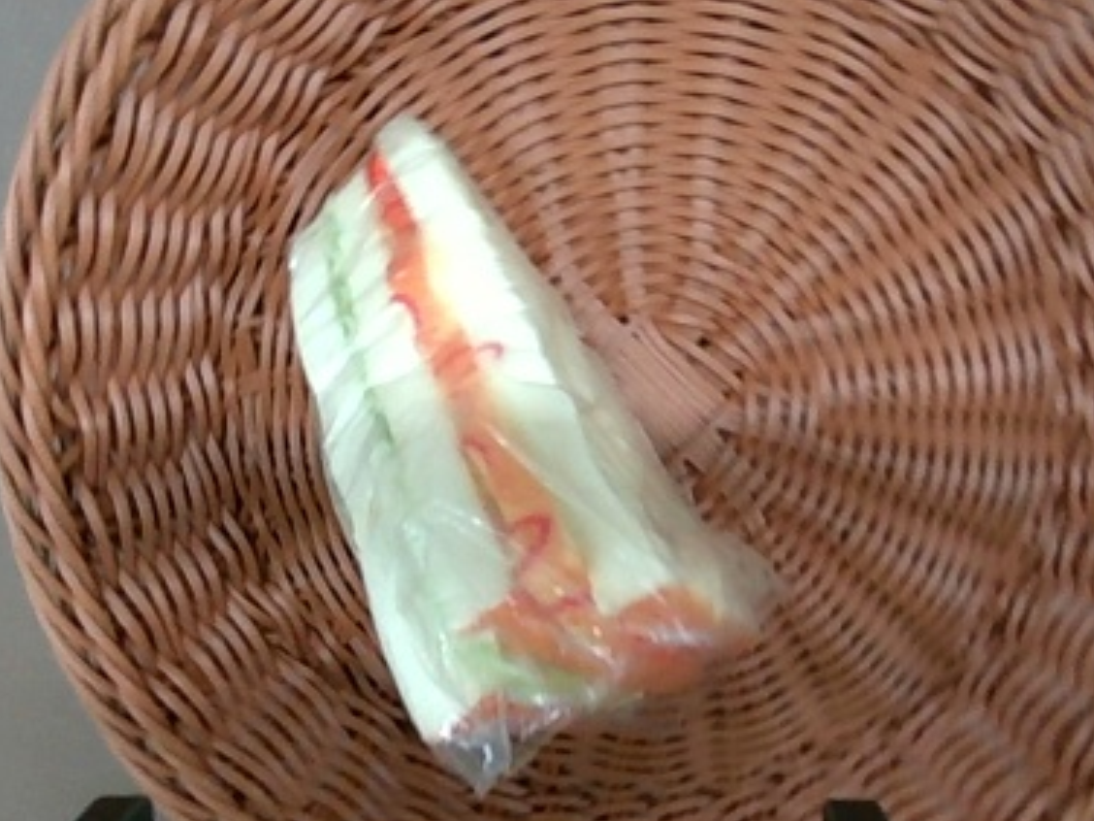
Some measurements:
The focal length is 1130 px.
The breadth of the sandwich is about 5.9 cm.
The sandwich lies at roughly 19.0 cm from the camera.
